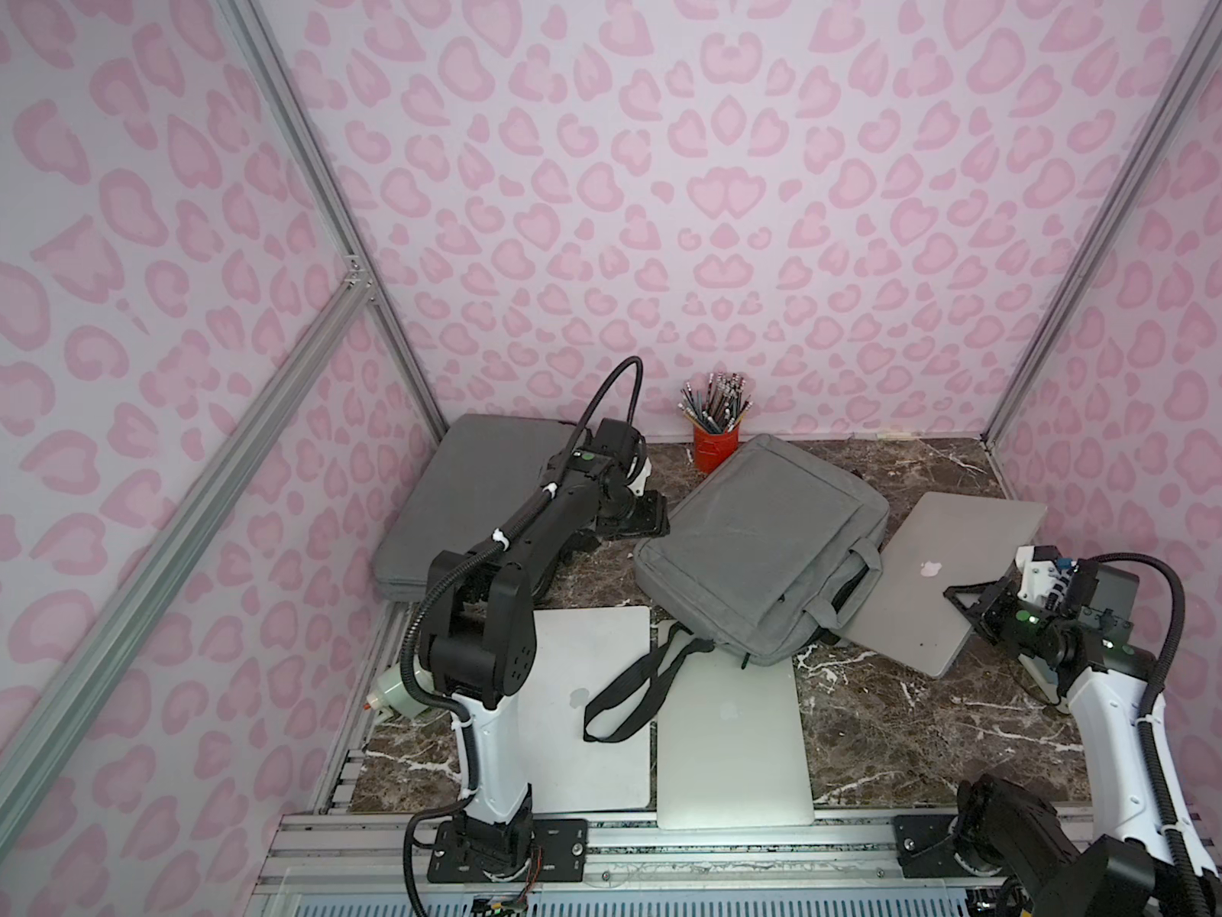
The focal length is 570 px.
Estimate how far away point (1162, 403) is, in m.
0.836
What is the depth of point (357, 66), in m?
0.761
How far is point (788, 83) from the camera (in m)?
0.789
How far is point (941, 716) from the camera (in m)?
0.863
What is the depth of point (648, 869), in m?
0.738
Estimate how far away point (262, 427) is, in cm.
70.7
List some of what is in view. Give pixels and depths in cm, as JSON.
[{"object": "bundle of pencils", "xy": [717, 409], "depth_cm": 111.3}]
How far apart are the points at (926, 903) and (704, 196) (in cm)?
103.0
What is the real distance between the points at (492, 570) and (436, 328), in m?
0.711
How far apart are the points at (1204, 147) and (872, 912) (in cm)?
108.0
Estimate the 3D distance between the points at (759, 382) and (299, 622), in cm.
88.5
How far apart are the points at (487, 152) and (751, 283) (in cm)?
45.8
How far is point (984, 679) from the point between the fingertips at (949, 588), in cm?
20.0
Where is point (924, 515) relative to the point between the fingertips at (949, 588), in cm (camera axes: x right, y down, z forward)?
3.6, -9.6, 17.6
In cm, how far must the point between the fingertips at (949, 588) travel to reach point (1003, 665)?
21.0
